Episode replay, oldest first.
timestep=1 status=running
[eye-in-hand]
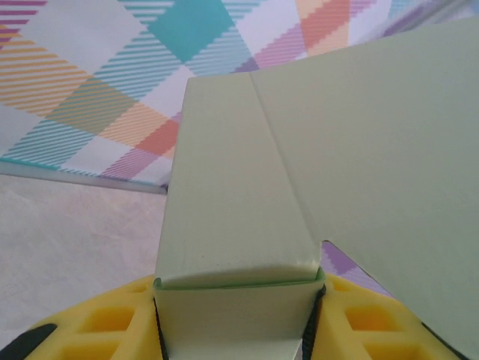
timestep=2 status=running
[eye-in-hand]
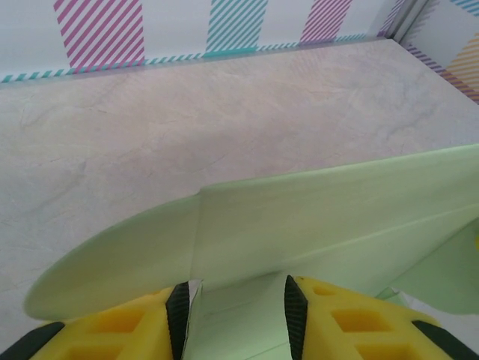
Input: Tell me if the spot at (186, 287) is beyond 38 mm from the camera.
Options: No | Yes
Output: Yes
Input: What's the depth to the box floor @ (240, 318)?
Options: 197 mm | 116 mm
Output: 116 mm
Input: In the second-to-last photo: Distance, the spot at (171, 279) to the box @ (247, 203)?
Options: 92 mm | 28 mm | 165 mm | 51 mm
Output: 28 mm
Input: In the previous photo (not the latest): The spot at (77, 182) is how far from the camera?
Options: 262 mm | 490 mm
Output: 490 mm
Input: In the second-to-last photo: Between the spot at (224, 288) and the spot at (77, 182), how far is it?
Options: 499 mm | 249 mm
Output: 499 mm
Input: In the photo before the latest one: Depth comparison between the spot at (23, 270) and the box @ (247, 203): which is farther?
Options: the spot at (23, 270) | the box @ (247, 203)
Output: the spot at (23, 270)
